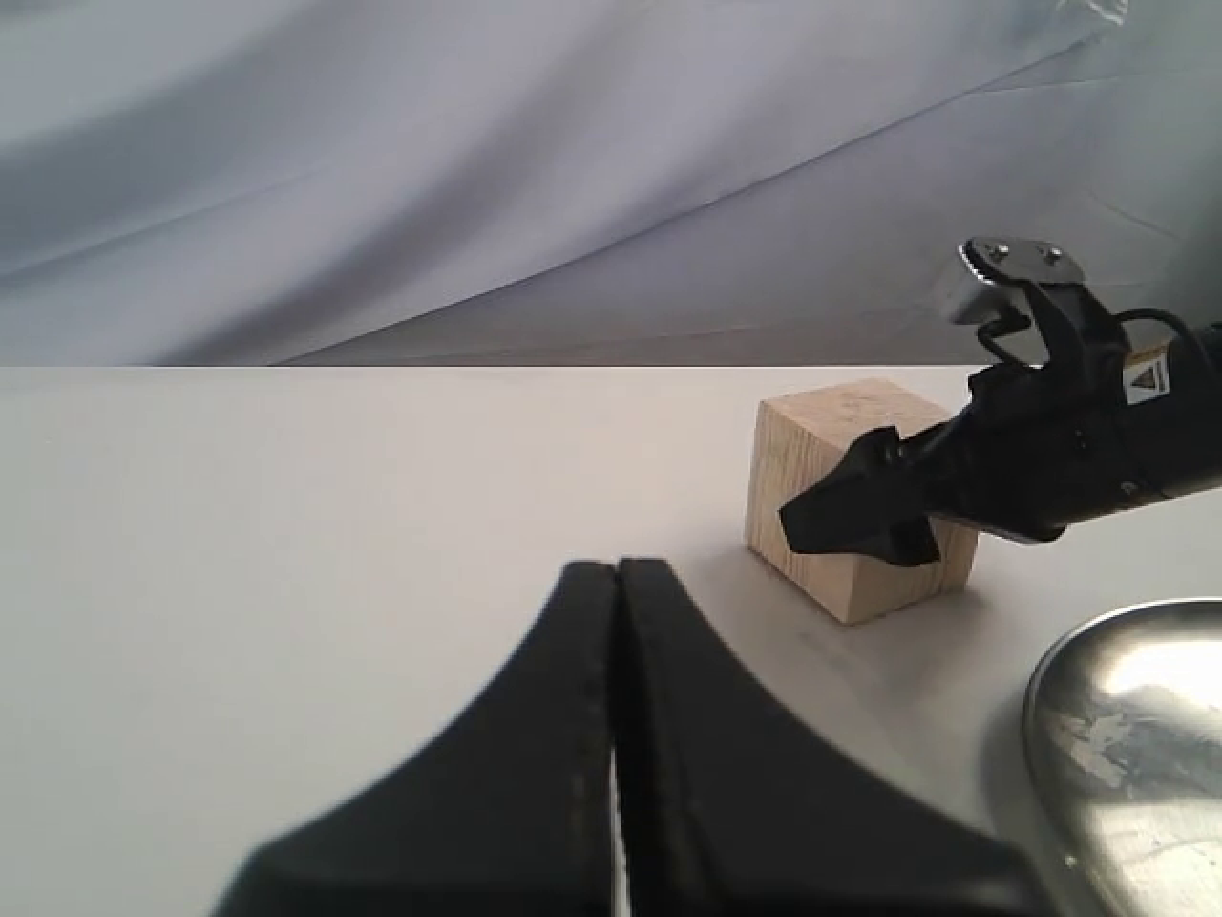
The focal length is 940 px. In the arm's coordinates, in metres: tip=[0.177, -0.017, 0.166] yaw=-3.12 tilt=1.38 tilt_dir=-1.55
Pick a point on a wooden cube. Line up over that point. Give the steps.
Wooden cube: at (839, 409)
Going straight down, the gripper lands: below the image
Offset right in the image: about 0.107 m
Offset up in the image: about 0.287 m
Image right, in the arm's axes = (cos(yaw), sin(yaw)) = (cos(-3.12), sin(-3.12)) = (-1.000, -0.022)
Image up, in the arm's axes = (-sin(yaw), cos(yaw)) = (0.022, -1.000)
Move = offset right * image right + offset up * image up = 0.107 * (-1.000, -0.022) + 0.287 * (0.022, -1.000) = (-0.101, -0.289) m
Target = tip + move = (0.177, -0.017) + (-0.101, -0.289) = (0.076, -0.306) m
Length of the move = sqrt((-0.101)^2 + (-0.289)^2) = 0.306 m
Already lined up (within 0.02 m)? 0.306 >= 0.02, so no
